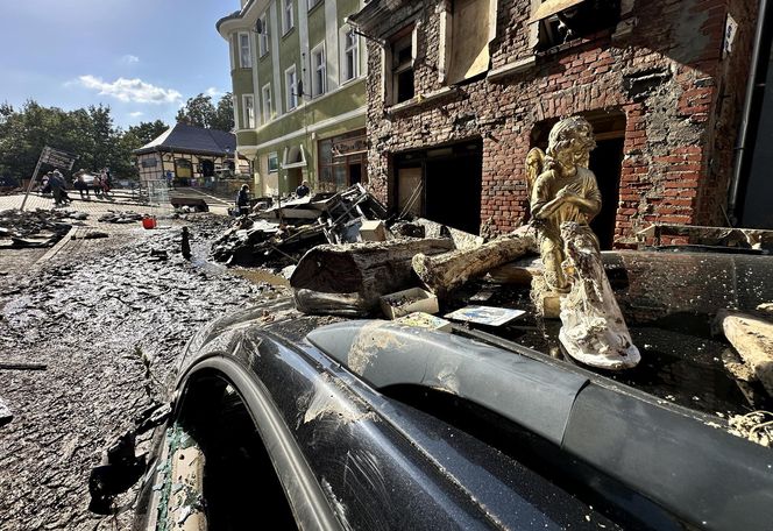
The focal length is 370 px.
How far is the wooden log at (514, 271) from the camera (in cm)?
191.7
